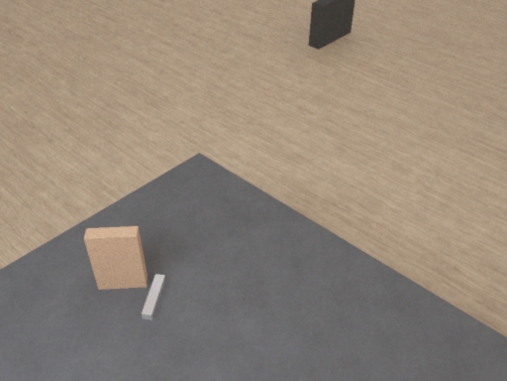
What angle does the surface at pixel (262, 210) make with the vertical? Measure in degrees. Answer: 90
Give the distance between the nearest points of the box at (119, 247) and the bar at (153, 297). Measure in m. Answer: 0.01
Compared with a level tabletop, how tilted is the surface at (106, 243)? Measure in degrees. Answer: 90
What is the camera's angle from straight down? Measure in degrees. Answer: 49
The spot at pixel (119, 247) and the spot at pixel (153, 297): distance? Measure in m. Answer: 0.10
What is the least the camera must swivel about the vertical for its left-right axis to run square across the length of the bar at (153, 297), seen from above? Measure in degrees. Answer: 7
